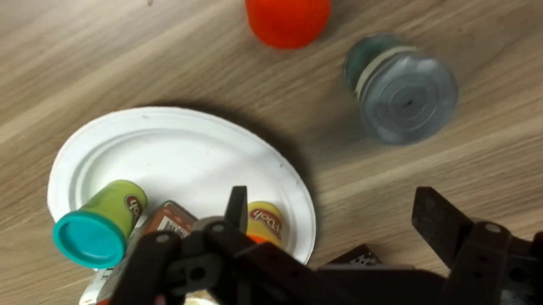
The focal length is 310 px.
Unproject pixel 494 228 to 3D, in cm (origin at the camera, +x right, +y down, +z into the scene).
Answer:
(8.1, 2.7, 11.4)

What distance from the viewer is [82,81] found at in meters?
0.22

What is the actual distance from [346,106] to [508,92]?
0.340 ft

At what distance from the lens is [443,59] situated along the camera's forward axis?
0.20 m

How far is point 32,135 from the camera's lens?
248 millimetres

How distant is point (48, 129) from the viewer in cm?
24.4

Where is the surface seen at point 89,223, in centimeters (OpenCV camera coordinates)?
(-12.8, 4.8, 21.7)

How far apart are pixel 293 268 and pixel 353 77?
123 mm

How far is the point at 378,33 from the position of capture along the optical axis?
0.19 m

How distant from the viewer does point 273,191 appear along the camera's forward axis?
25.3 centimetres

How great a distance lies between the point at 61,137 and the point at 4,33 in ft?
0.26

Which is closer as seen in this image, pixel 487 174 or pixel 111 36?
pixel 111 36

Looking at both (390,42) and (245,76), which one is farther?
(245,76)

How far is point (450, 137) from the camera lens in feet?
0.73

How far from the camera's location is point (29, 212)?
0.955 ft

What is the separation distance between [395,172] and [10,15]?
289mm

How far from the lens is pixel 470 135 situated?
0.727 feet

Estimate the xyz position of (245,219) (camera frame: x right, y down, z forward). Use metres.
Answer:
(-0.012, 0.030, 0.142)

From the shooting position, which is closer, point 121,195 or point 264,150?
point 264,150

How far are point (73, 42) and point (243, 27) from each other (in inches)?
4.55

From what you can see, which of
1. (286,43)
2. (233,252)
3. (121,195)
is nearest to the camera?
(233,252)

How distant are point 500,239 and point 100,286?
0.24m

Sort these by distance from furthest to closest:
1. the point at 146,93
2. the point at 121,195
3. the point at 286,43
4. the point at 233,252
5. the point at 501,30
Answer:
the point at 121,195, the point at 146,93, the point at 501,30, the point at 286,43, the point at 233,252
